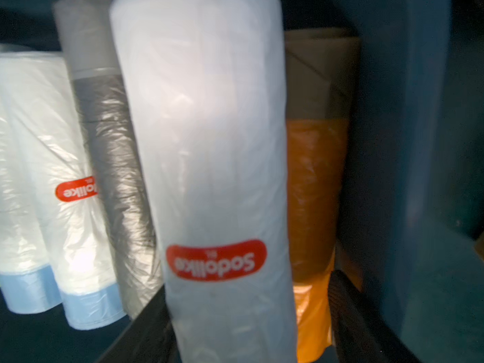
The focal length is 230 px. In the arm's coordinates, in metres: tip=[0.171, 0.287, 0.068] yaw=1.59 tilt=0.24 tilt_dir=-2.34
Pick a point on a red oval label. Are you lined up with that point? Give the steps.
Red oval label: at (238, 260)
Spot straight below the gripper: (259, 293)
Gap right in the picture ≈ -0.003 m
Gap up in the picture ≈ 0.035 m
Picture right, in the arm's axes = (cos(yaw), sin(yaw)) = (cos(1.59), sin(1.59)) = (-0.019, 1.000)
Picture up, in the arm's axes = (-sin(yaw), cos(yaw)) = (-1.000, -0.019)
Move = gap right × picture right + gap up × picture up = -0.003 × (-0.019, 1.000) + 0.035 × (-1.000, -0.019) = (-0.035, -0.004) m
Goal = tip + move = (0.171, 0.287) + (-0.035, -0.004) = (0.136, 0.283) m
Distance to move = √((-0.035)² + (-0.004)²) = 0.035 m
Lined up (within 0.02 m)? 0.035 ≥ 0.02, so no
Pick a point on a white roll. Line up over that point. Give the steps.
White roll: at (30, 77)
Spot straight below the gripper: (259, 293)
Gap right in the picture ≈ -0.107 m
Gap up in the picture ≈ 0.080 m
Picture right, in the arm's axes = (cos(yaw), sin(yaw)) = (cos(1.59), sin(1.59)) = (-0.019, 1.000)
Picture up, in the arm's axes = (-sin(yaw), cos(yaw)) = (-1.000, -0.019)
Move = gap right × picture right + gap up × picture up = -0.107 × (-0.019, 1.000) + 0.080 × (-1.000, -0.019) = (-0.078, -0.109) m
Goal = tip + move = (0.171, 0.287) + (-0.078, -0.109) = (0.093, 0.178) m
Distance to move = √((-0.078)² + (-0.109)²) = 0.134 m
Lined up already (within 0.02 m)? 0.134 ≥ 0.02, so no
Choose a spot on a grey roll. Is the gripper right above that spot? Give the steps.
Grey roll: at (81, 12)
Spot straight below the gripper: (259, 293)
Gap right in the picture ≈ -0.077 m
Gap up in the picture ≈ 0.102 m
Picture right, in the arm's axes = (cos(yaw), sin(yaw)) = (cos(1.59), sin(1.59)) = (-0.019, 1.000)
Picture up, in the arm's axes = (-sin(yaw), cos(yaw)) = (-1.000, -0.019)
Move = gap right × picture right + gap up × picture up = -0.077 × (-0.019, 1.000) + 0.102 × (-1.000, -0.019) = (-0.101, -0.079) m
Goal = tip + move = (0.171, 0.287) + (-0.101, -0.079) = (0.070, 0.208) m
Distance to move = √((-0.101)² + (-0.079)²) = 0.128 m
Lined up (within 0.02 m)? 0.128 ≥ 0.02, so no
